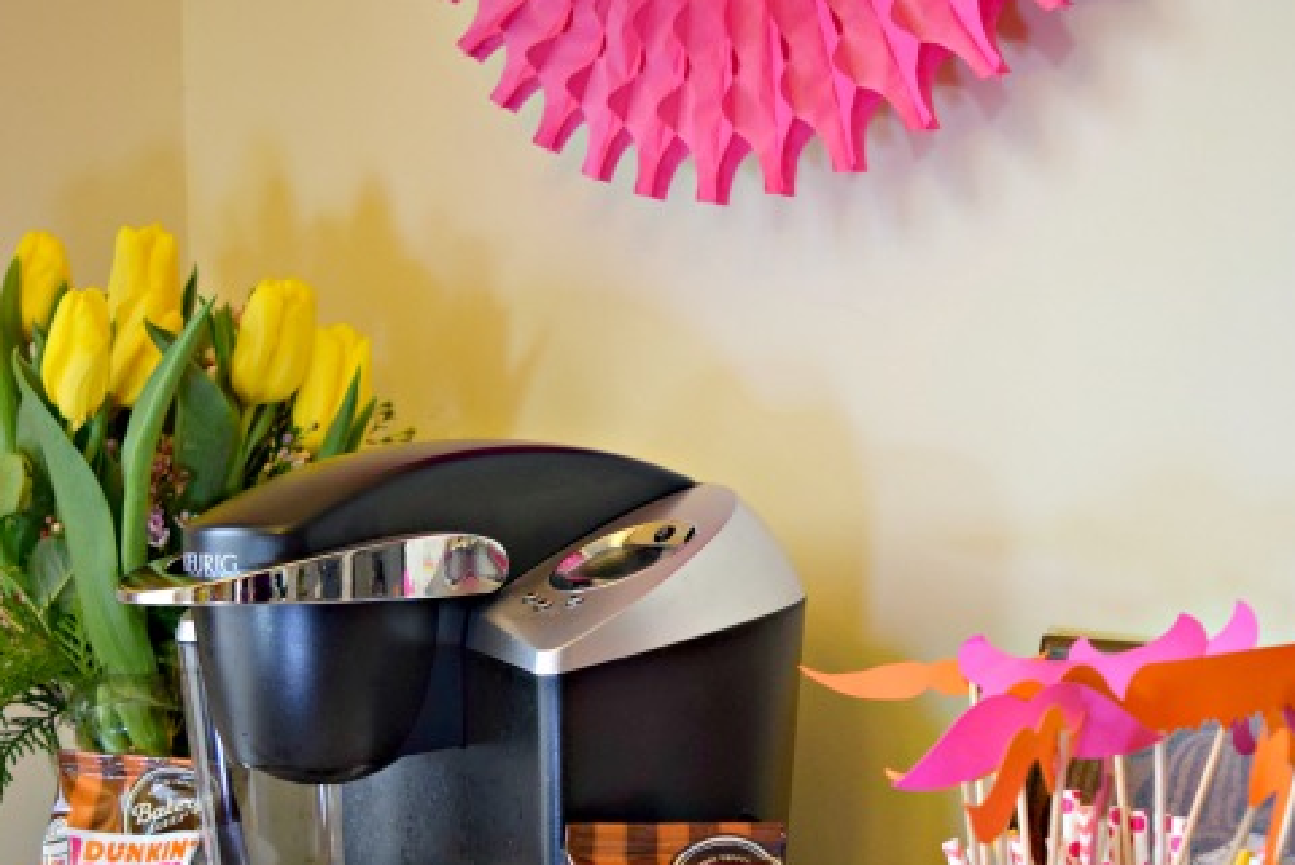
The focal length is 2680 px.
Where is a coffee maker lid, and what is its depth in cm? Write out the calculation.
Pixel: (421, 502)
Edge pixels: (184, 529), (690, 481)
Span in pixels = sqrt((690 - 184)**2 + (529 - 481)**2) = 508 px
Real span ~ 18.8 cm
Distance = focal length * real span / span in pixels = 2680 * 18.8 / 508 = 99.2 cm
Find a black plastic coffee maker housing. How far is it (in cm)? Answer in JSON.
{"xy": [461, 774], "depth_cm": 101.9}
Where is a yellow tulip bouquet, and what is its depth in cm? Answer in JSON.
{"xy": [76, 499], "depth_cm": 112.0}
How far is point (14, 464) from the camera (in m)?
1.13
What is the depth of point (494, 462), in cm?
100.6
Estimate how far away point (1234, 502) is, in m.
1.05
